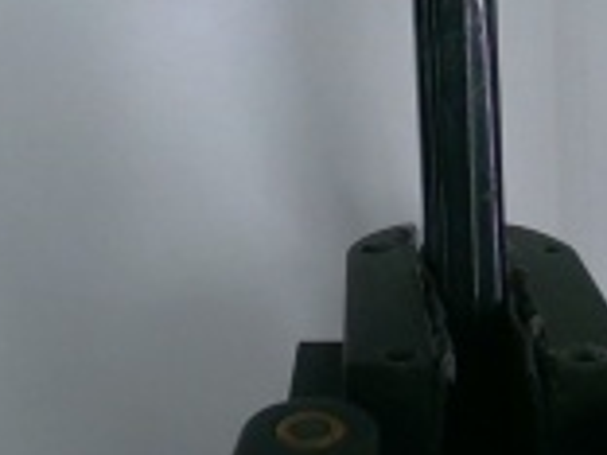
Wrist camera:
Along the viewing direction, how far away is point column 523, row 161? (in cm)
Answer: 12.9 cm.
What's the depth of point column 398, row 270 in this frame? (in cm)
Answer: 9.2 cm.
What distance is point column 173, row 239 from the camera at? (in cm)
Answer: 12.3 cm.
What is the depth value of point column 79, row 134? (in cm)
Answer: 12.1 cm.
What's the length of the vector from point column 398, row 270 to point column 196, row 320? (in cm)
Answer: 4.2 cm.
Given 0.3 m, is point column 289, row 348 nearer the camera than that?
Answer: Yes.
